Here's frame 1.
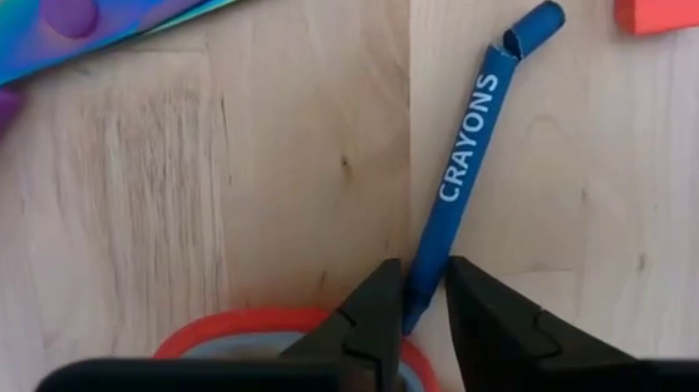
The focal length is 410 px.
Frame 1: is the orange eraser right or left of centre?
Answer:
right
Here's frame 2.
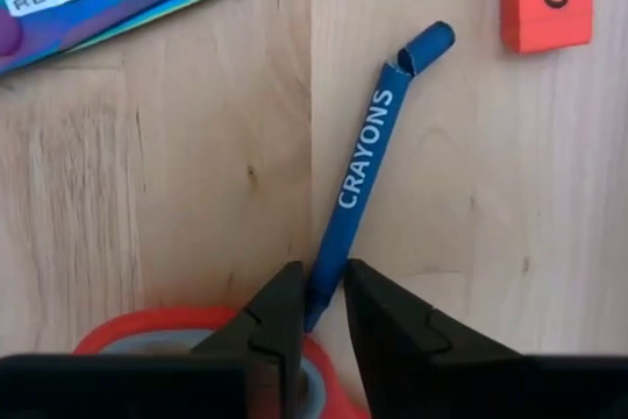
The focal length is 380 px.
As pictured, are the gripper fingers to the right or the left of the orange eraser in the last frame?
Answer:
left
